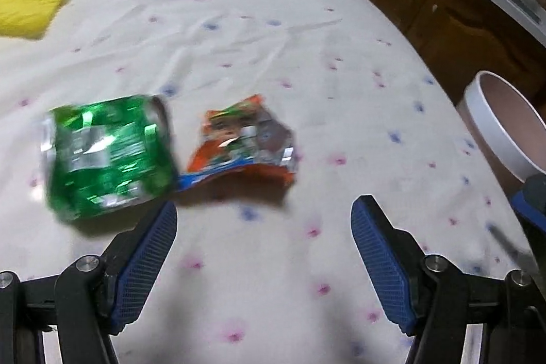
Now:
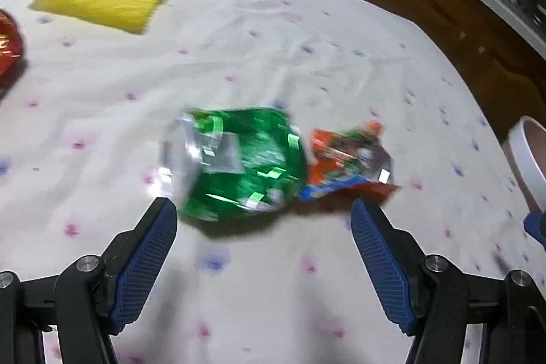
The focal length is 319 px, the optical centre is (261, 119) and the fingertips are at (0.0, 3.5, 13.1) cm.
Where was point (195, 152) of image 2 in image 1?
[50, 151]
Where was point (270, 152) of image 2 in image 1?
[133, 142]
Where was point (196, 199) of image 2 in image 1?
[58, 198]
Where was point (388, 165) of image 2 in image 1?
[292, 141]
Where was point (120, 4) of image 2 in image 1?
[20, 13]
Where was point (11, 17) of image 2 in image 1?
out of view
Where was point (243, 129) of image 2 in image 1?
[111, 121]
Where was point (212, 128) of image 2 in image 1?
[82, 124]
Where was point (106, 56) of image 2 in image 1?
[7, 67]
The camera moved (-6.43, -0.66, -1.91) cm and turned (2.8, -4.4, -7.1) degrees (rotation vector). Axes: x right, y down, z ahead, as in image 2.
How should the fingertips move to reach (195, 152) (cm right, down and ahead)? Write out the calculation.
Same point in image 1: (50, 151)
Lens distortion: too large to triangulate
Depth ≈ 16.3 cm
Right of the camera = (x - centre x) · depth / focal length = (195 - 261) · 16.3 / 319 = -3.4 cm
Down from the camera = (y - centre y) · depth / focal length = (152 - 119) · 16.3 / 319 = 1.7 cm
From the fingertips = (right, down, depth) - fingertips = (-3.4, 1.7, 16.3) - (0.0, 3.5, 13.1) = (-3.4, -1.8, 3.2) cm
Between the fingers? no
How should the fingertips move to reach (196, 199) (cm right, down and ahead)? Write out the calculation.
Same point in image 1: (58, 198)
Lens distortion: too large to triangulate
Depth ≈ 16.2 cm
Right of the camera ≈ -3.4 cm
Down from the camera ≈ 4.2 cm
From the fingertips = (right, down, depth) - fingertips = (-3.4, 4.2, 16.2) - (0.0, 3.5, 13.1) = (-3.4, 0.7, 3.1) cm
Between the fingers? no
